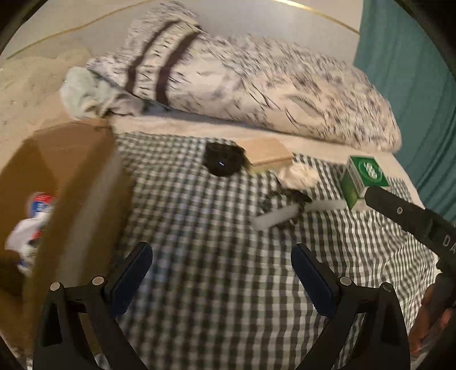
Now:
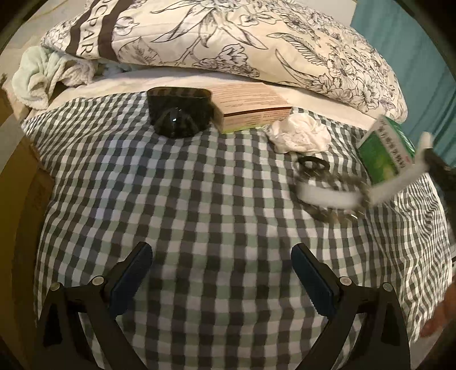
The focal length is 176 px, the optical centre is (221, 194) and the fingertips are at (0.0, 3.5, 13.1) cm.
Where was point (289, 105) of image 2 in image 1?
[292, 155]
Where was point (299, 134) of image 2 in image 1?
[295, 179]
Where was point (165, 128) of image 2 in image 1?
[215, 169]
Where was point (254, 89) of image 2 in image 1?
[270, 144]
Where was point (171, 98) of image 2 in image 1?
[221, 152]
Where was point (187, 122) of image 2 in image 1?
[229, 166]
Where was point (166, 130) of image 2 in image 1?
[215, 170]
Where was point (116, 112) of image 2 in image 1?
[175, 151]
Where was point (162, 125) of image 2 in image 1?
[213, 167]
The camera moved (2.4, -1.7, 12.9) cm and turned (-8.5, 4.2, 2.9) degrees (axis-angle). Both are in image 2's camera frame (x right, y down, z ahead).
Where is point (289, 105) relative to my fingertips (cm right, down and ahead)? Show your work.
Same point in image 1: (292, 155)
Lens distortion: too large to triangulate
Estimated depth ≈ 19.8 cm
Right of the camera ≈ 9.0 cm
Down from the camera ≈ -11.9 cm
From the fingertips = (right, down, depth) − fingertips = (9.0, -11.9, 19.8) − (0.0, 3.5, 13.1) = (9.0, -15.4, 6.7) cm
Would the fingertips close on that exact spot? no
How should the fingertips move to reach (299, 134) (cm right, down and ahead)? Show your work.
Same point in image 1: (295, 179)
Lens distortion: too large to triangulate
Estimated depth ≈ 15.9 cm
Right of the camera ≈ 8.0 cm
Down from the camera ≈ -6.2 cm
From the fingertips = (right, down, depth) − fingertips = (8.0, -6.2, 15.9) − (0.0, 3.5, 13.1) = (8.0, -9.7, 2.8) cm
Would the fingertips close on that exact spot? no
